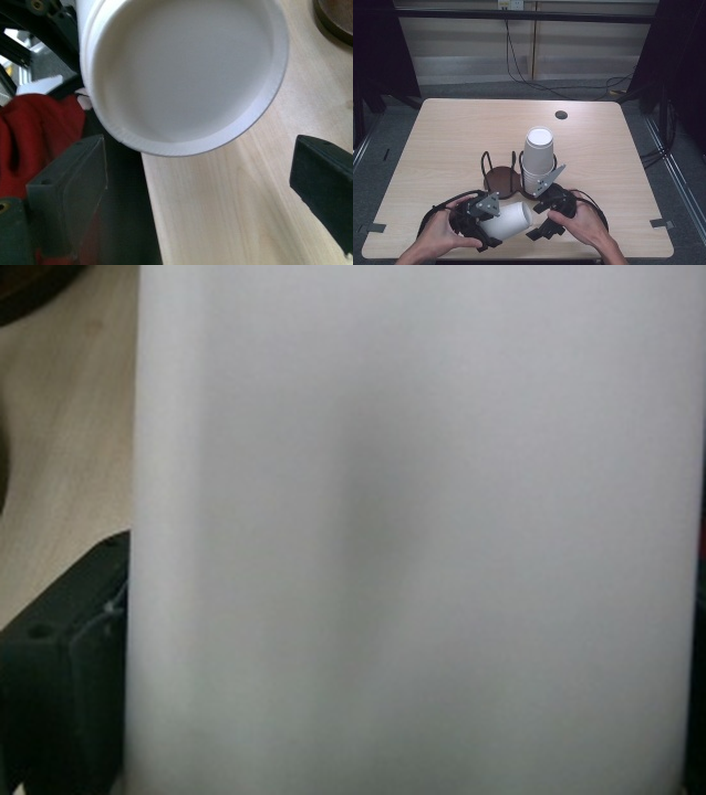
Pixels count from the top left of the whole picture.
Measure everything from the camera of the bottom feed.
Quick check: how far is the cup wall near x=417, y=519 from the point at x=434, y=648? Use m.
0.013 m or so.
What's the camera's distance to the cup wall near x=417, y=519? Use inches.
That's 2.1 in.
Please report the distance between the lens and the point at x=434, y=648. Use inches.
Depth: 2.2 in.
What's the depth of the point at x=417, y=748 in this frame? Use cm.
Its depth is about 5.6 cm.
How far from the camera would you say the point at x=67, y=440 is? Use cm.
I'd say 15.9 cm.
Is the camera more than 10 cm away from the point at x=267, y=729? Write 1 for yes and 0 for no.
0
